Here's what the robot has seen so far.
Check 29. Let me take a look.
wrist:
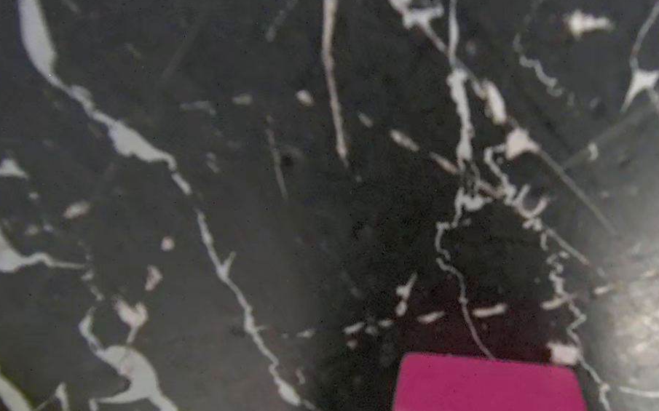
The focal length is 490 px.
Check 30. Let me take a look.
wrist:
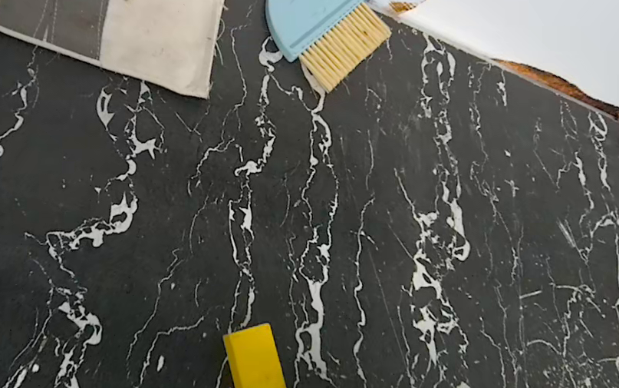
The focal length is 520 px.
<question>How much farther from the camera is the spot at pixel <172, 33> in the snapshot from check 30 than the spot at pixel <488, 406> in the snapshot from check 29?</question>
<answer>32.3 cm</answer>
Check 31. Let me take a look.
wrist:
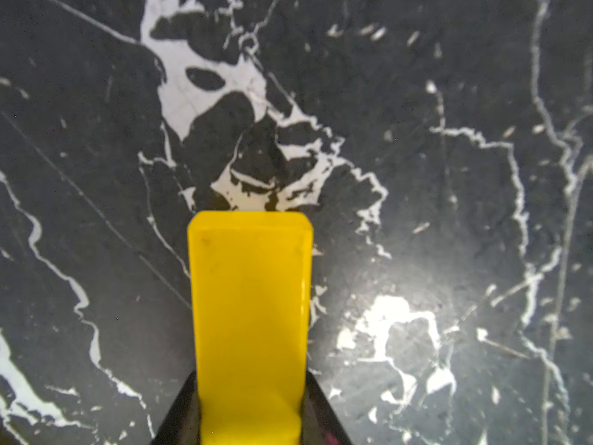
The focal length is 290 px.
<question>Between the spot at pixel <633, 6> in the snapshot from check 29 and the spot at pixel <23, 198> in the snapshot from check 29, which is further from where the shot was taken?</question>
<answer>the spot at pixel <23, 198> in the snapshot from check 29</answer>
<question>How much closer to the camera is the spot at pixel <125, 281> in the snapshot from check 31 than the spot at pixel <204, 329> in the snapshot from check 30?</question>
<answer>25.4 cm</answer>
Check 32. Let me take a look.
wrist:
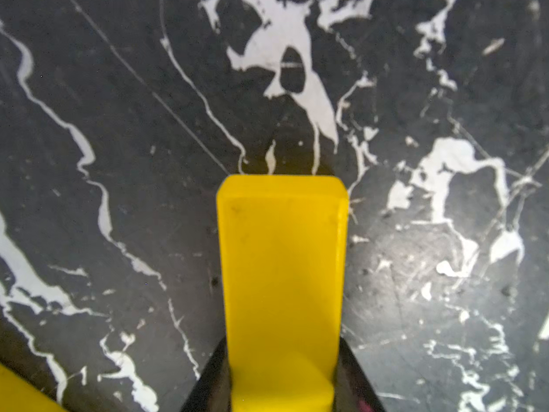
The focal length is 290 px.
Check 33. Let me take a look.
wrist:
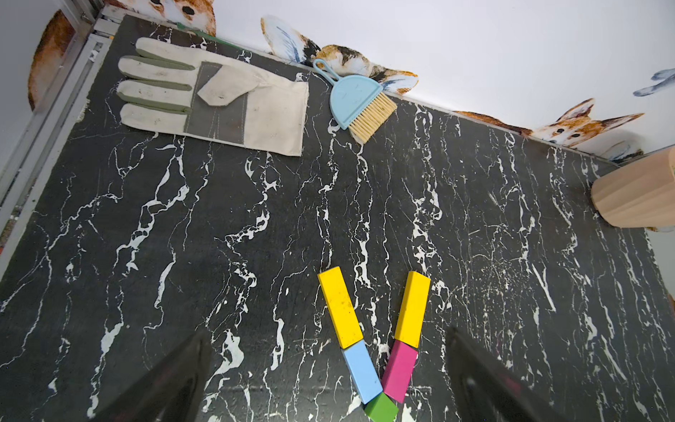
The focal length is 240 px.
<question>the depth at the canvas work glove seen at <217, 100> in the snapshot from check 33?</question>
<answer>roughly 33.5 cm</answer>
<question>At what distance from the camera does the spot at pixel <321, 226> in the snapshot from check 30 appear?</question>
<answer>roughly 40.6 cm</answer>
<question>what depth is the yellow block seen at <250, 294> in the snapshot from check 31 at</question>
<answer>roughly 6.8 cm</answer>
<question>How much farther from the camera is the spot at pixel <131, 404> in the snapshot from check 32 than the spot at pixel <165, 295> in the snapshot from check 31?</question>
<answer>2.9 cm</answer>
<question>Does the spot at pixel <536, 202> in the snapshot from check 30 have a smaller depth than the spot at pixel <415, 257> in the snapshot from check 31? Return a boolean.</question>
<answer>false</answer>
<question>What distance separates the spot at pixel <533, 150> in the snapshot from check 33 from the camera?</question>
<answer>roughly 52.2 cm</answer>
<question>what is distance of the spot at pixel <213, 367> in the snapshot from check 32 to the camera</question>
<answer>roughly 8.1 cm</answer>
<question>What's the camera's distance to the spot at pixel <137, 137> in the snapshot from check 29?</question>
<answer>roughly 8.1 cm</answer>
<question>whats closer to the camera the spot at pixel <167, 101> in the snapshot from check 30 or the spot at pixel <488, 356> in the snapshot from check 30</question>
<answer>the spot at pixel <167, 101> in the snapshot from check 30</answer>
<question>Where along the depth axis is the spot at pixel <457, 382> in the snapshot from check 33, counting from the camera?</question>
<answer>roughly 9.5 cm</answer>
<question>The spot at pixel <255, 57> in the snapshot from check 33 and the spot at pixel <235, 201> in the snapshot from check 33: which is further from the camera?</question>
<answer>the spot at pixel <255, 57> in the snapshot from check 33</answer>
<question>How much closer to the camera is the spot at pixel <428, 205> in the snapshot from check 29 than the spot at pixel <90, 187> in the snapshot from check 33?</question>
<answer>20.0 cm</answer>
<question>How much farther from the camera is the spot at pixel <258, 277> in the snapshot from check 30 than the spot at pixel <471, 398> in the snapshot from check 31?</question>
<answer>26.1 cm</answer>
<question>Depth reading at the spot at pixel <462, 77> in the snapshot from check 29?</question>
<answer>roughly 6.6 cm</answer>
